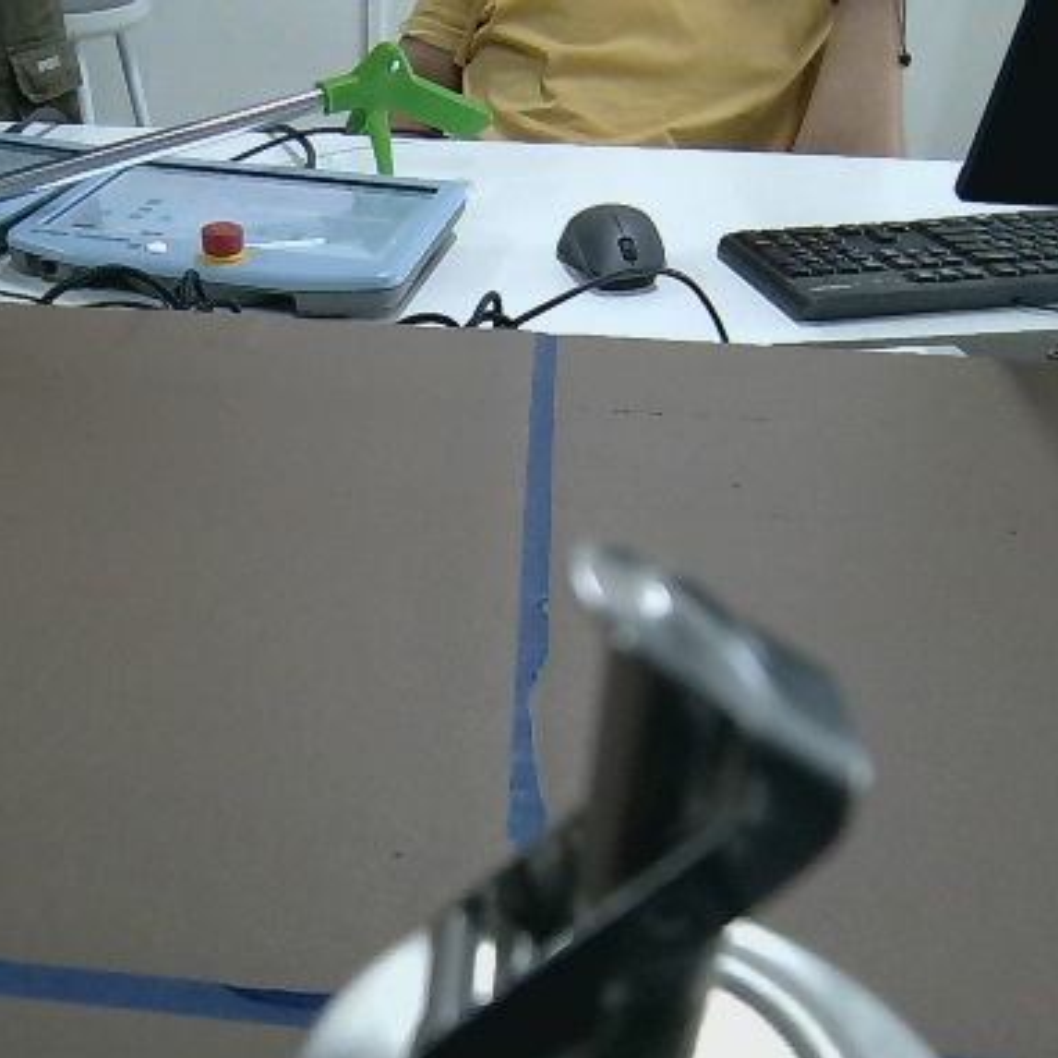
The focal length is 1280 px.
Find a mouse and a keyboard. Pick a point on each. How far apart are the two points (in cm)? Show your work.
Mouse: at (613, 242), depth: about 93.4 cm
Keyboard: at (934, 264), depth: about 92.1 cm
Difference across the image: about 23.0 cm
Depth difference = 93.4 - 92.1 = 1.3 cm
Total distance = sqrt(difference across the image^2 + depth difference^2) = sqrt(23.0^2 + 1.3^2) = 23.0 cm
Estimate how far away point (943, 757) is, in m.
0.37
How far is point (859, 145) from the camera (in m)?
1.24
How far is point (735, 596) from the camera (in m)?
0.44
